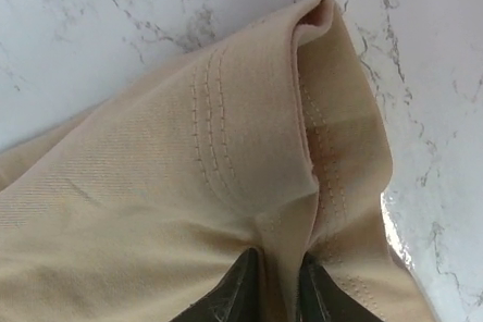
Q: Tell me the distance from the viewpoint to the tan cloth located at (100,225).
[1] 22.4 cm [2] 13.6 cm [3] 61.3 cm [4] 37.1 cm
A: [2] 13.6 cm
Q: Relative to the hand, does the tan cloth fall on the left or right?
[1] right [2] left
A: [2] left
